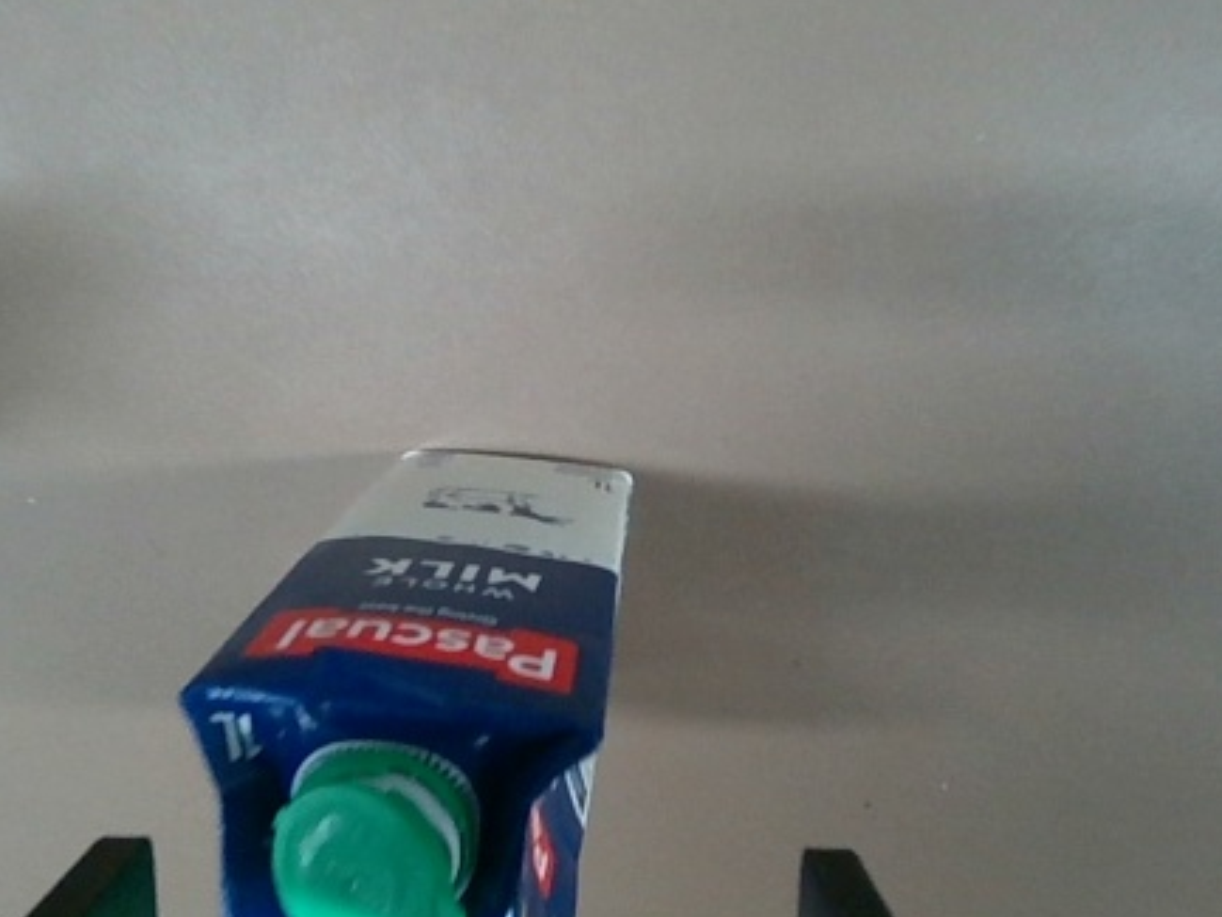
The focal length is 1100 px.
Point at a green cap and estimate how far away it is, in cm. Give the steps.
Pixel: (373, 856)
Edges: (271, 849), (466, 878)
Span in pixels = sqrt((466 - 271)^2 + (878 - 849)^2) = 197 px
Real span: about 2.9 cm
Distance = focal length * real span / span in pixels = 1100 * 2.9 / 197 = 16.2 cm
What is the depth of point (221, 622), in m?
0.375
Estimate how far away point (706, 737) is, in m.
0.371
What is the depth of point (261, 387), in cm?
35.4
